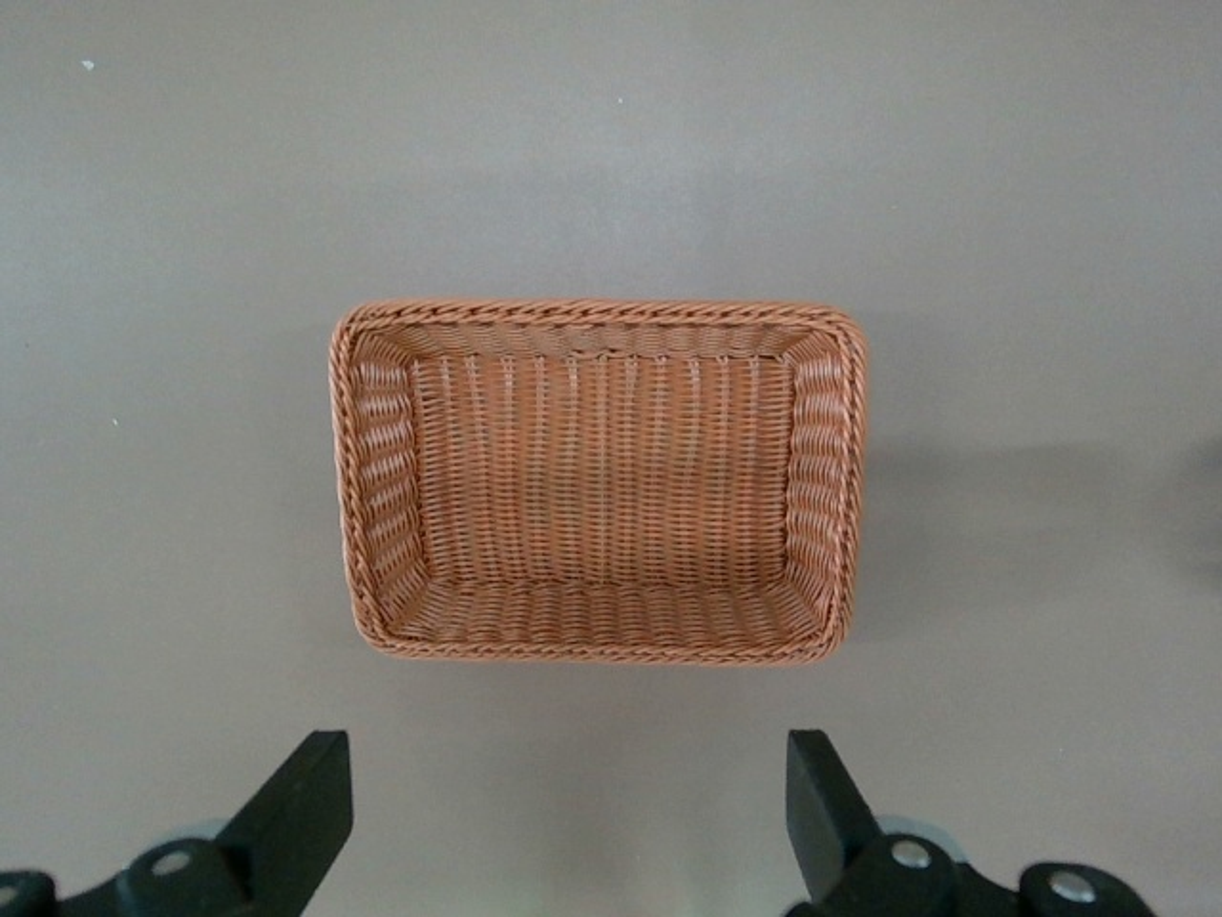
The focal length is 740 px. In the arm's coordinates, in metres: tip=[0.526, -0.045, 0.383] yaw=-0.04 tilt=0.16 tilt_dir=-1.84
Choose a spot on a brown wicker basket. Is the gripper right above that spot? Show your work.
Brown wicker basket: pixel (841, 480)
Spot straight below the gripper: (620, 427)
Error right in the picture ≈ 0.145 m
Error up in the picture ≈ -0.027 m
Picture right, in the arm's axes = (cos(yaw), sin(yaw)) = (cos(-0.04), sin(-0.04)) = (0.999, -0.040)
Picture up, in the arm's axes = (-sin(yaw), cos(yaw)) = (0.040, 0.999)
Move = error right · picture right + error up · picture up = 0.145 · (0.999, -0.040) + (-0.027) · (0.040, 0.999) = (0.144, -0.033) m
New position = tip + move = (0.526, -0.045) + (0.144, -0.033) = (0.670, -0.078) m
Length of the move = √(0.144² + (-0.033)²) = 0.148 m
Lined up (within 0.02 m)? 0.148 ≥ 0.02, so no
